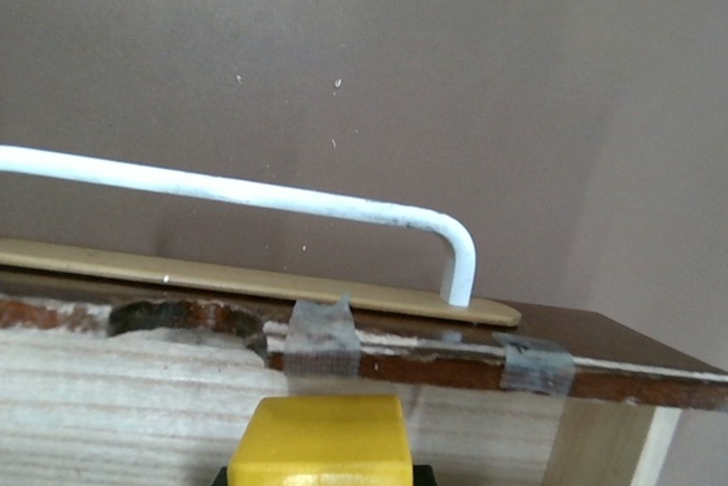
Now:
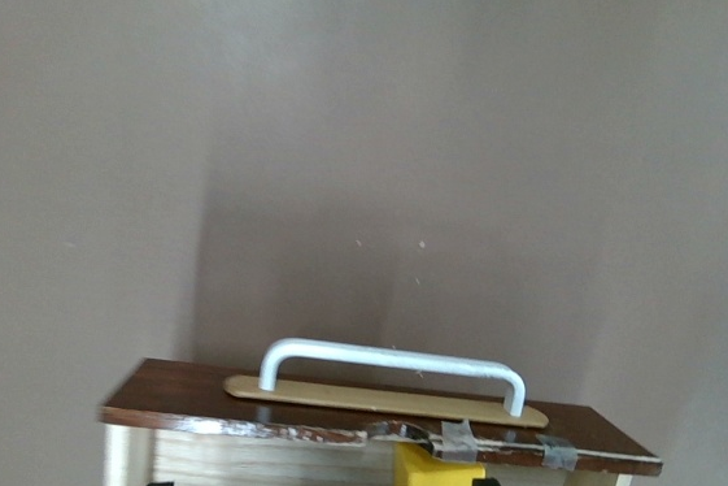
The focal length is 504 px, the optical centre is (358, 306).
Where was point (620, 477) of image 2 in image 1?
[659, 415]
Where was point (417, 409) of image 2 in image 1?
[258, 286]
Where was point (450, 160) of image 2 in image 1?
out of view
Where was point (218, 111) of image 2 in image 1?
out of view
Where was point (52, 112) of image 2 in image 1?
out of view
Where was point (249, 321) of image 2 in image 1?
[81, 206]
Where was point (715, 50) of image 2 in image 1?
out of view
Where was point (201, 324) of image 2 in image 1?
[6, 209]
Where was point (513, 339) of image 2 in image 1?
[483, 239]
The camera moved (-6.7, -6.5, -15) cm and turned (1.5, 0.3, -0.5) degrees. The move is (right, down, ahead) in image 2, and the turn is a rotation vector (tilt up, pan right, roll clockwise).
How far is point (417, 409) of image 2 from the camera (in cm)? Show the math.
Match in image 1: (258, 286)
Lens distortion: small
With the camera's turn undone = (258, 286) rotated by (-1.5, -0.3, 0.5) degrees = (255, 298)
Parallax in x = 255 − 417 = -162 px
Pixels from centre = 255 − 358 = -103 px
Depth = (focal length × move right − pixels from centre × move ahead) ÷ parallax = (504 × (-6.7) − (-103) × (-15)) ÷ (-162) = (-3376.8 − 1545) ÷ (-162) = -4921.8 ÷ (-162) = 30.4 cm
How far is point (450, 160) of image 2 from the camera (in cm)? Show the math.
Match in image 1: out of view, so can't triangulate
Estimated depth ≈ 42.0 cm
